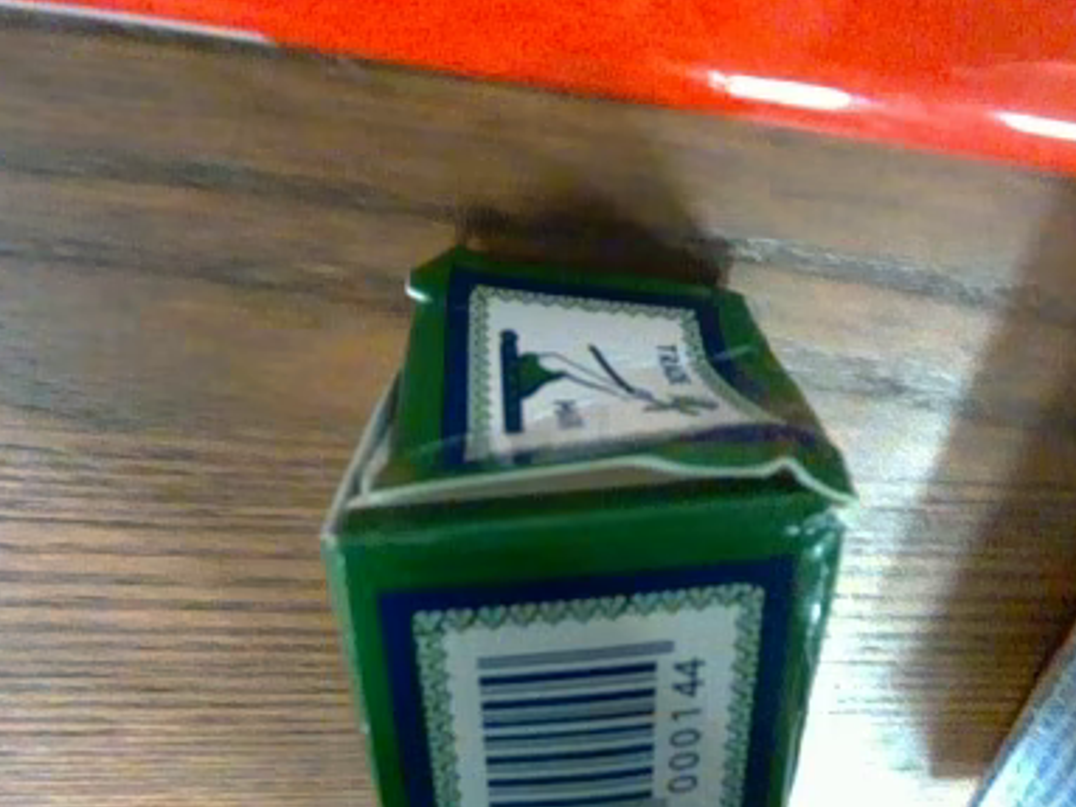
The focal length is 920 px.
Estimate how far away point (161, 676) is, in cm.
8.3
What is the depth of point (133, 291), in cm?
6.5
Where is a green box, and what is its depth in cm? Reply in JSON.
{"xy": [580, 541], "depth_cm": 4.7}
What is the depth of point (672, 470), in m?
0.05
